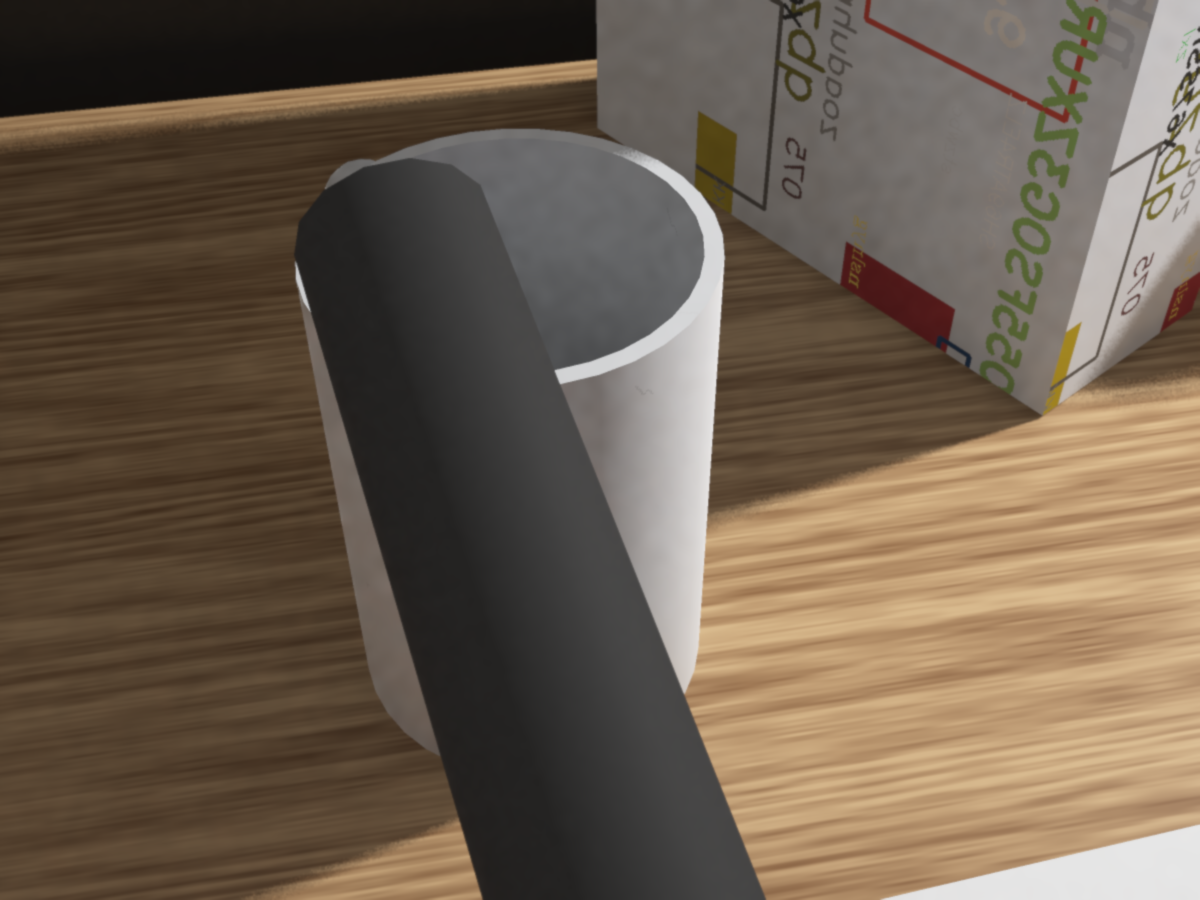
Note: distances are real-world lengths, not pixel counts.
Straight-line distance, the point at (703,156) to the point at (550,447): 10.7 inches.
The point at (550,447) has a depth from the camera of 5.4 inches.
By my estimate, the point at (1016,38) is 11.7 inches from the camera.
